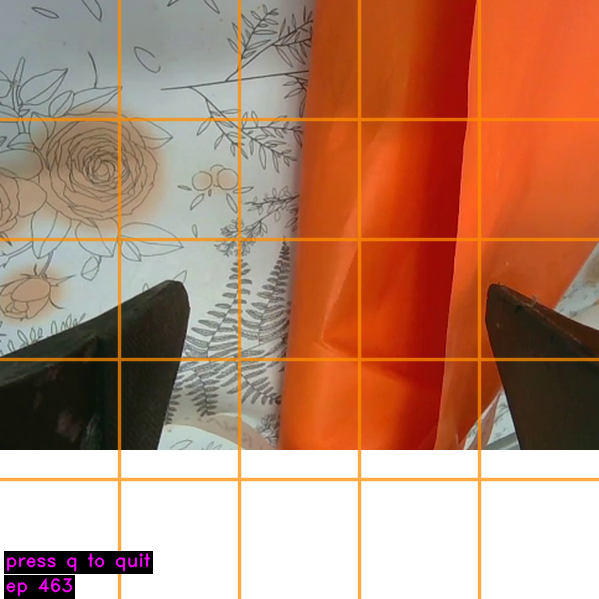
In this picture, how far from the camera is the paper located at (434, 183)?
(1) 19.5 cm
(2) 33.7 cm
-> (1) 19.5 cm
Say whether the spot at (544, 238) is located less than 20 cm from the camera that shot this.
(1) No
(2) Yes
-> (1) No
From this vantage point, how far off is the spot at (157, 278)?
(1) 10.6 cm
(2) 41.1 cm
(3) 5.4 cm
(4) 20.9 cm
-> (4) 20.9 cm
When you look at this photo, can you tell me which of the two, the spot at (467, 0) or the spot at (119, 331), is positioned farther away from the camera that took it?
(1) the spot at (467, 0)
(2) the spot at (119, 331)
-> (1) the spot at (467, 0)
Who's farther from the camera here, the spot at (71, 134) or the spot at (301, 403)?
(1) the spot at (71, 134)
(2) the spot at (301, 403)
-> (2) the spot at (301, 403)
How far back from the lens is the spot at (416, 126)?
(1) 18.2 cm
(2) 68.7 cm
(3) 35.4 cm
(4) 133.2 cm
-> (1) 18.2 cm
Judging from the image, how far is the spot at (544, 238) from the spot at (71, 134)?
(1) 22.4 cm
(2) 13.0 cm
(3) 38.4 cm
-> (1) 22.4 cm
